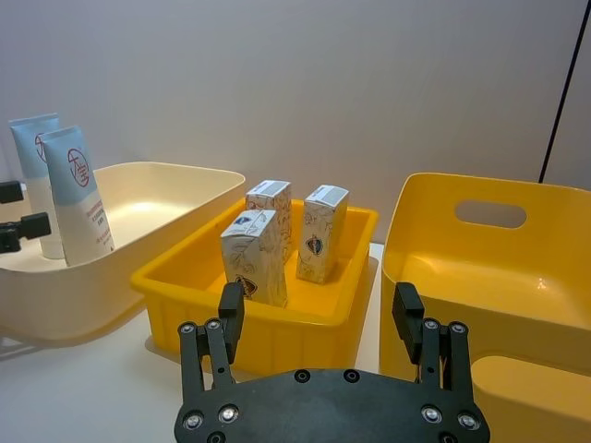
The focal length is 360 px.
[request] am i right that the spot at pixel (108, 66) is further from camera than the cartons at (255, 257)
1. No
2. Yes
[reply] 2
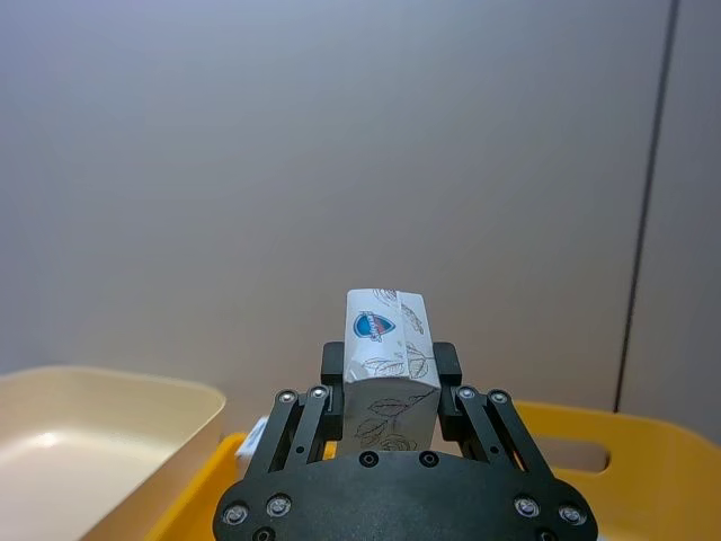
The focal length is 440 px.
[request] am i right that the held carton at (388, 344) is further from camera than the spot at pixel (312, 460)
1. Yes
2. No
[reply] 1
